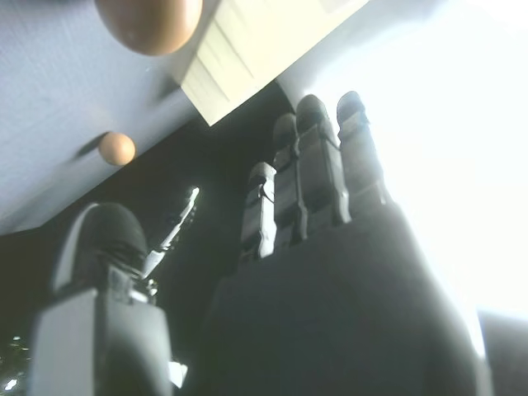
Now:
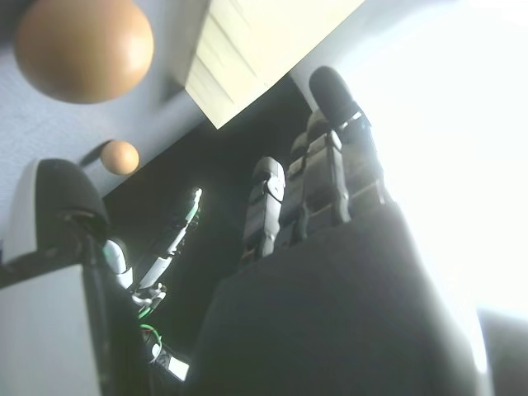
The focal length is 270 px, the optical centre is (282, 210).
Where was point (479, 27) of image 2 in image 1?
[447, 44]
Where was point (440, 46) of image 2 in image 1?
[413, 59]
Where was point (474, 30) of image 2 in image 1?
[442, 47]
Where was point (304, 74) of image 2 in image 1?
[290, 80]
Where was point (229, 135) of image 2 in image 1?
[216, 136]
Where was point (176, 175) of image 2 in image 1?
[161, 173]
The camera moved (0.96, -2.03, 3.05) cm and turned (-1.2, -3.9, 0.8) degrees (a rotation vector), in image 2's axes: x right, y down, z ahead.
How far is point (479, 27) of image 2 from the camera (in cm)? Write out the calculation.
In image 1: (447, 44)
Lens distortion: small
Corrected for the turn = (447, 44) rotated by (1.2, 3.9, -0.8) degrees = (473, 26)
Shift in x = 473 - 479 = -6 px, too small to triangulate
Estimated depth ~ 36.7 cm
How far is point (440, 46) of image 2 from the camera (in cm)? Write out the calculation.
In image 1: (413, 59)
Lens distortion: small
Corrected for the turn = (413, 59) rotated by (1.2, 3.9, -0.8) degrees = (436, 44)
Shift in x = 436 - 440 = -4 px, too small to triangulate
Estimated depth ~ 41.1 cm
